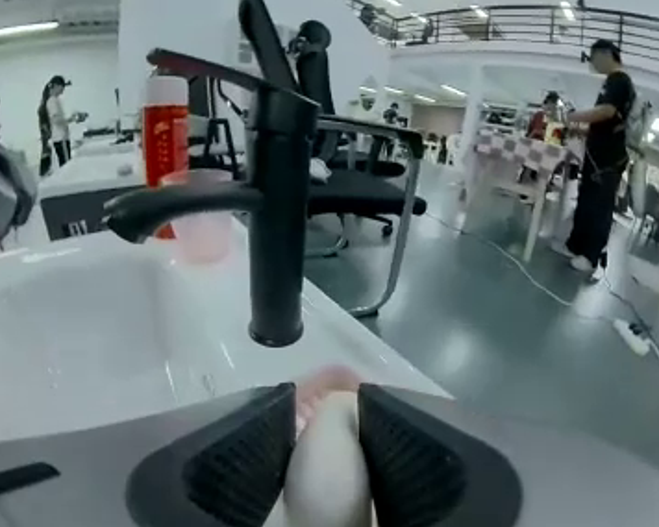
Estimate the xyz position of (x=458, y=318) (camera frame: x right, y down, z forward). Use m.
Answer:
(0.525, 0.230, 1.072)

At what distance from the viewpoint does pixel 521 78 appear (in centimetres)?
433.9

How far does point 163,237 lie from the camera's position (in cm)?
35.8

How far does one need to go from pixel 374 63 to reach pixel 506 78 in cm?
307.4

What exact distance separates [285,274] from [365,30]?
513.9 centimetres

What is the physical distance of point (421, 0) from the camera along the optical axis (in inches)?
200.77

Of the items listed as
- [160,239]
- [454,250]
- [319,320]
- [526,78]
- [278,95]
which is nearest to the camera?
[278,95]

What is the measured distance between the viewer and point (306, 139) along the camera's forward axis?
0.555 feet

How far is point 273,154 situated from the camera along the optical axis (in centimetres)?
16.5

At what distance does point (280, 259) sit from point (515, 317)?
49.83 inches

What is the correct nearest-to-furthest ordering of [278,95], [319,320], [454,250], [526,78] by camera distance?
[278,95], [319,320], [454,250], [526,78]

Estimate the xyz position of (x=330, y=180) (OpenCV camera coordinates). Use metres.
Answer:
(0.004, -0.302, 0.980)

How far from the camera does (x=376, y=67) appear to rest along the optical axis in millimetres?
4106

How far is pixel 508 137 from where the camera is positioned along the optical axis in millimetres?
1427

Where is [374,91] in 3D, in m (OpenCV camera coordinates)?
(0.786, -2.960, 4.271)

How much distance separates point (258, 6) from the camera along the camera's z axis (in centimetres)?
48.1

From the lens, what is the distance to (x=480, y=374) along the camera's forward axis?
81.1cm

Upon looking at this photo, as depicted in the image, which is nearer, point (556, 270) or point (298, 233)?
point (298, 233)

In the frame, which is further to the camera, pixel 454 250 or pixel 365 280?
pixel 454 250

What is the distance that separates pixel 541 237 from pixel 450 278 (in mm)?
1423

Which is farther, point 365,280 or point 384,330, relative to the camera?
point 365,280

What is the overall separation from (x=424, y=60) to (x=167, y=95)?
7232mm

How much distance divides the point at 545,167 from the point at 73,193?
2085mm
